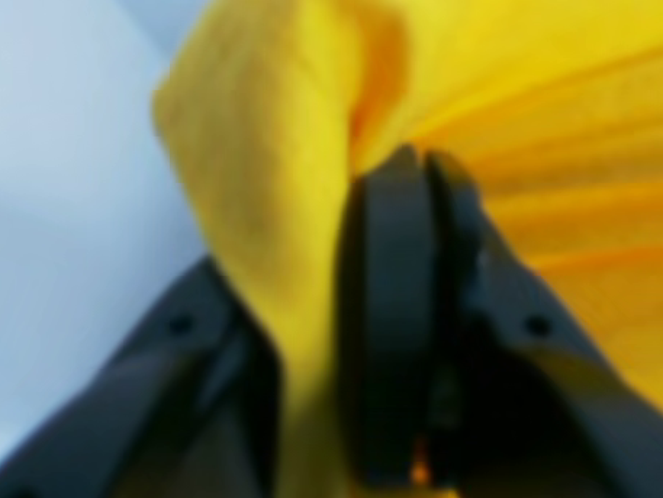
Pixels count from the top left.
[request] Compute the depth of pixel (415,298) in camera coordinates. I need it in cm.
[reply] 9.3 cm, roughly.
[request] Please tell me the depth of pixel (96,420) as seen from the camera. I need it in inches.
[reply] I'd estimate 2.9 in.
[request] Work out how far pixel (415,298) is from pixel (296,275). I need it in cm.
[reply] Around 1.5 cm, point to point.
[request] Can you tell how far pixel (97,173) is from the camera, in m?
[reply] The depth is 0.638 m.
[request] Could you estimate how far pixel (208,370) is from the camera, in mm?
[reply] I'd estimate 84 mm.
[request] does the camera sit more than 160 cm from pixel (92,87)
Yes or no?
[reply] no
